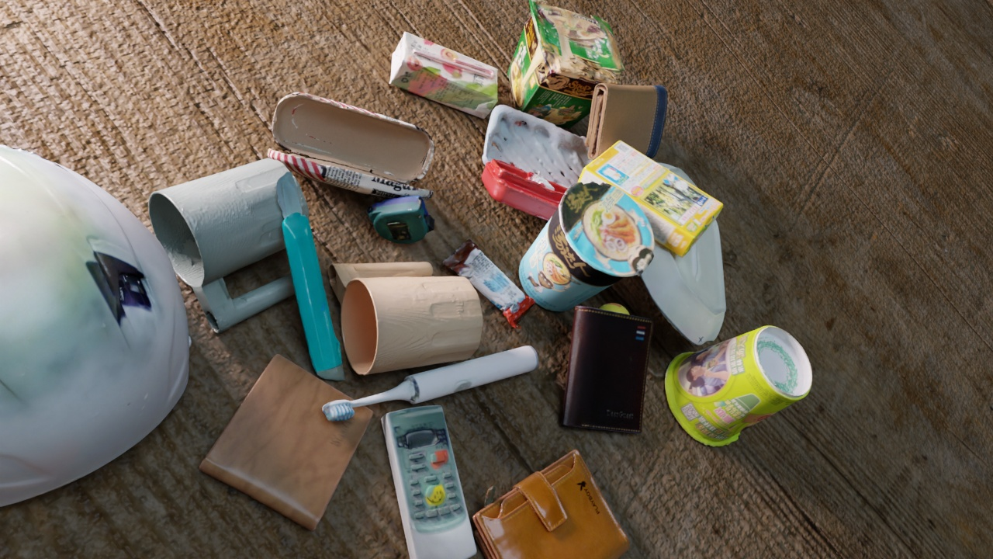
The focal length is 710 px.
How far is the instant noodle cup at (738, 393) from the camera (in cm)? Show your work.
Edges: (670, 409), (810, 362)
True span ~ 15.9 cm
Span in the image = sqrt((810 - 670)**2 + (409 - 362)**2) = 148 px
Depth = focal length * true span / span in the image = 710 * 15.9 / 148 = 76.3 cm
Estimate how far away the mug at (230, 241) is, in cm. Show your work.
Edges: (207, 176), (274, 304)
True span ~ 12.3 cm
Span in the image = sqrt((274 - 207)**2 + (304 - 176)**2) = 144 px
Depth = focal length * true span / span in the image = 710 * 12.3 / 144 = 60.6 cm
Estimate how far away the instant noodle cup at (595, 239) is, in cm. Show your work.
Edges: (624, 192), (547, 309)
True span ~ 14.5 cm
Span in the image = sqrt((624 - 547)**2 + (309 - 192)**2) = 140 px
Depth = focal length * true span / span in the image = 710 * 14.5 / 140 = 73.5 cm
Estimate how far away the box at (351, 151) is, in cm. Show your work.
Edges: (271, 122), (429, 170)
True span ~ 16.0 cm
Span in the image = sqrt((429 - 271)**2 + (170 - 122)**2) = 165 px
Depth = focal length * true span / span in the image = 710 * 16.0 / 165 = 68.8 cm
